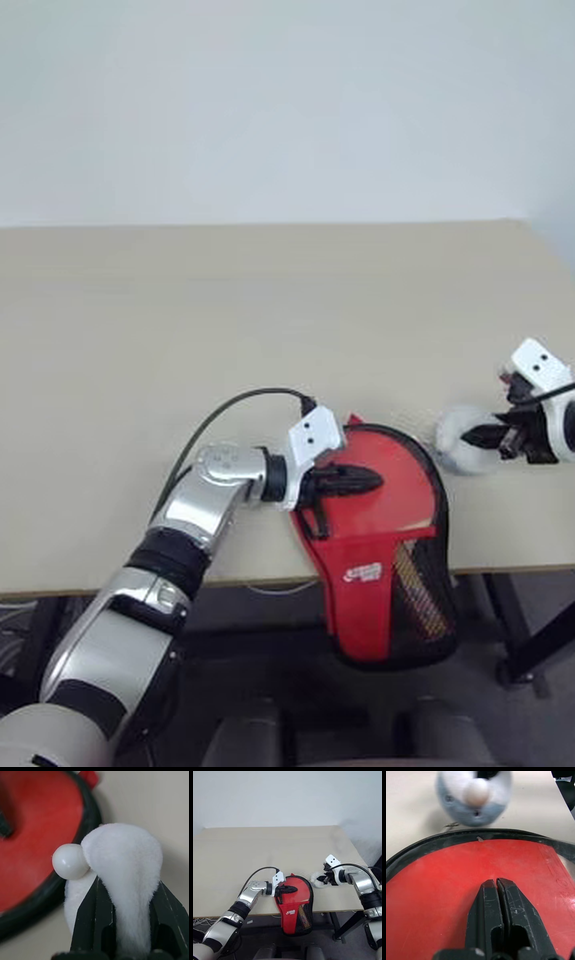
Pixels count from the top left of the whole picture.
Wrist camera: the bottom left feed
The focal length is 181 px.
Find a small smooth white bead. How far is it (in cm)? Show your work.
Position in the image: (70, 862)
Edge pixels: (62, 845), (76, 879)
Apparent size = √((76 − 62)² + (879 − 845)²) = 37 px
Physical size ≈ 2.0 cm
Depth = focal length × physical size ÷ apparent size = 181 × 2.0 ÷ 37 = 9.8 cm
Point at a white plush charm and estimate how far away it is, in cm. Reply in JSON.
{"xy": [118, 868], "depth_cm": 6.8}
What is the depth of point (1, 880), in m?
0.142
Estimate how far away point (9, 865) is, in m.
0.145
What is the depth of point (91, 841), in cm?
8.8
